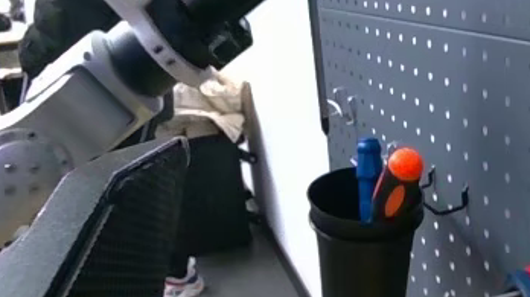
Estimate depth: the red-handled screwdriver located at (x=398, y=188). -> The red-handled screwdriver located at (x=398, y=188) has a depth from the camera of 15 inches.
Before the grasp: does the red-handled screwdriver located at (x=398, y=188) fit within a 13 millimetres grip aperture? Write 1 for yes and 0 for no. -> 0
